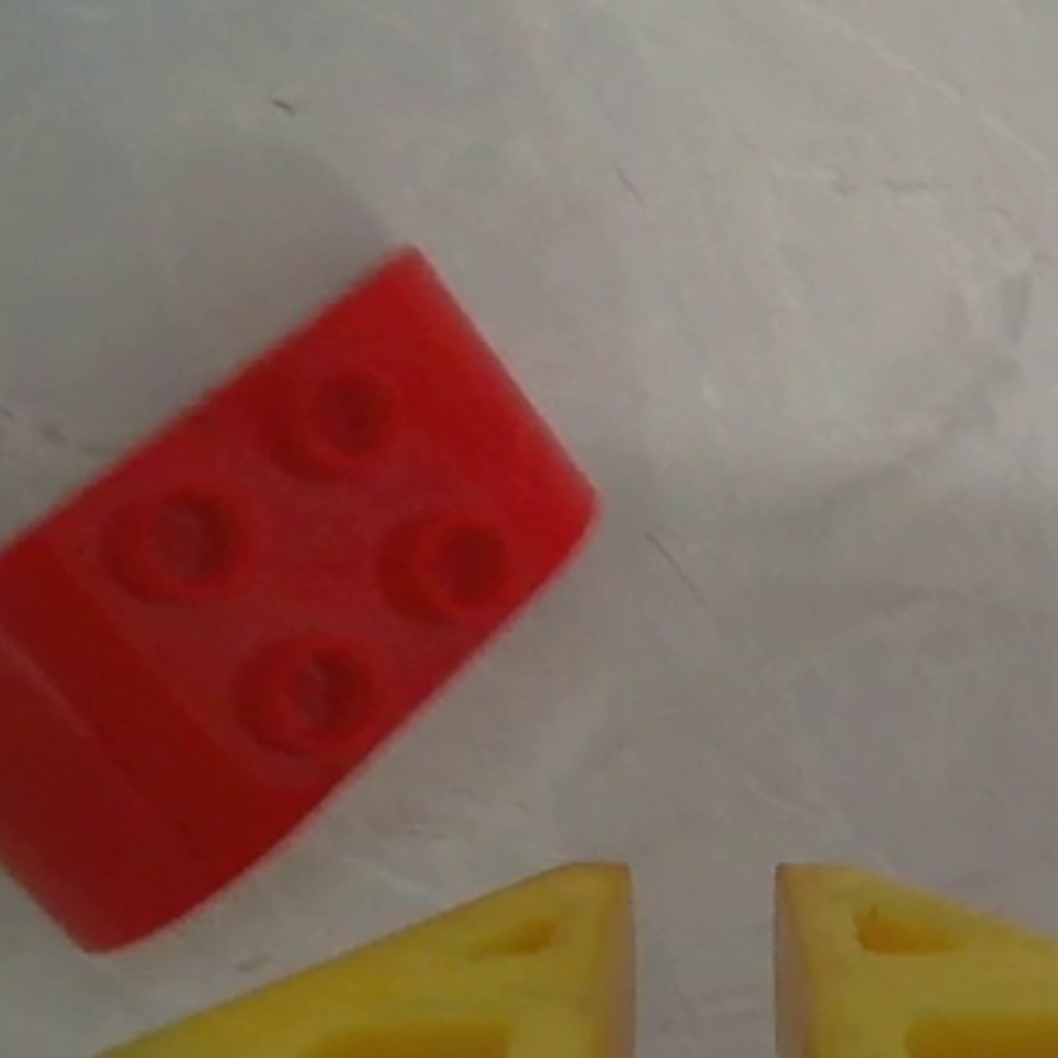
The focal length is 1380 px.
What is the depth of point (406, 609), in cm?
11.7
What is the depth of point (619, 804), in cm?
14.7
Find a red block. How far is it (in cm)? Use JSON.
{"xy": [134, 696], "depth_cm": 10.6}
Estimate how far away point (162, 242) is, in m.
0.129
